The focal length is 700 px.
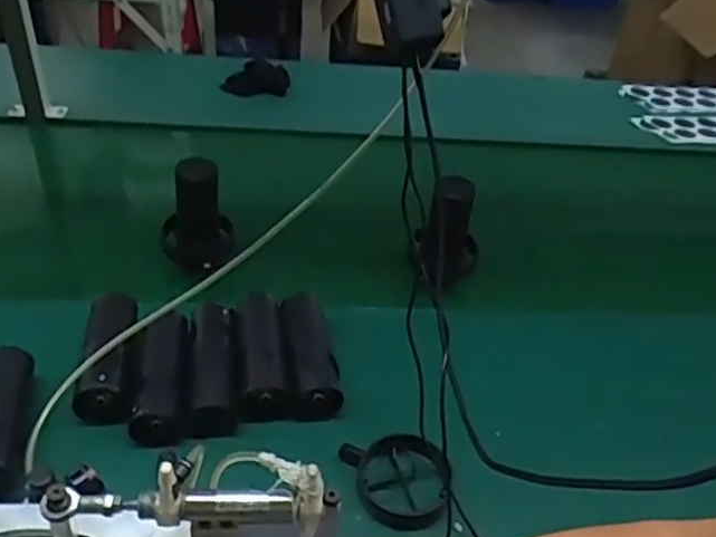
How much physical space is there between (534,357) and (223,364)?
455mm

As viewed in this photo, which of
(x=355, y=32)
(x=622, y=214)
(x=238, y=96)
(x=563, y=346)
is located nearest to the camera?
(x=563, y=346)

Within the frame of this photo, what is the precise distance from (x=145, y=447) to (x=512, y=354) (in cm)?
51.5

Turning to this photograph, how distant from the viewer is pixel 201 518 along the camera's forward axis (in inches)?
19.14

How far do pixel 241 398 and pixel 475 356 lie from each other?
0.383 metres

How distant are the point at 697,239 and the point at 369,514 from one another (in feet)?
2.506

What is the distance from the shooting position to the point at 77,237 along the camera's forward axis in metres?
1.385

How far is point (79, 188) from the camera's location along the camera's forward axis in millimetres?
1350

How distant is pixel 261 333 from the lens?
0.815 metres

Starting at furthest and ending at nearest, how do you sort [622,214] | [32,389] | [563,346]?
[622,214] → [563,346] → [32,389]

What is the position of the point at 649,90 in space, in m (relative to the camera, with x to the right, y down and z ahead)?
(0.658, -0.401, 1.566)

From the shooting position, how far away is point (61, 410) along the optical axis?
75.2cm

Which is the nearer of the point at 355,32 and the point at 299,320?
the point at 299,320

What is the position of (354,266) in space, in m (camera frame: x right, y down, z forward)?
(-0.005, -0.004, 1.109)

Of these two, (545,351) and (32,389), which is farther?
(545,351)

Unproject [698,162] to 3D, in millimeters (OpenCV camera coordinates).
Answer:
(724, -226, 1474)

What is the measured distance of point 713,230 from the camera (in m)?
1.152

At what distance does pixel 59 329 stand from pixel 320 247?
1.324 feet

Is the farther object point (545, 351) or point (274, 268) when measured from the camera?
point (274, 268)

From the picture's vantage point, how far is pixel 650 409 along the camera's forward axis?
40.05 inches

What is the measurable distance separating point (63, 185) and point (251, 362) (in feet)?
2.512

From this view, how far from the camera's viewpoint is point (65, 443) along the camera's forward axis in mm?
743

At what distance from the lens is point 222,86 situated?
5.166 feet
